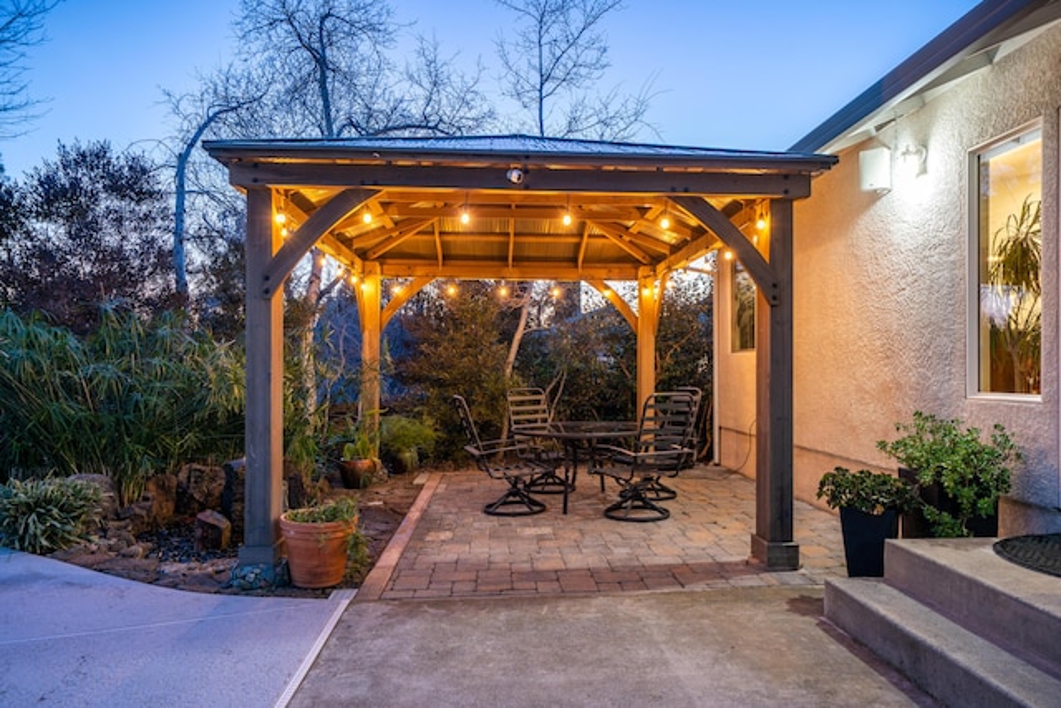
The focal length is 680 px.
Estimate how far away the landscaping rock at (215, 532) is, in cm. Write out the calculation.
Endpoints: (212, 509), (212, 550)
Real size ≈ 27.7 cm
Size in the image = 550 - 509 = 41 px
Distance from the camera = focal length · real size / size in the image = 680 · 27.7 / 41 = 459.4 cm
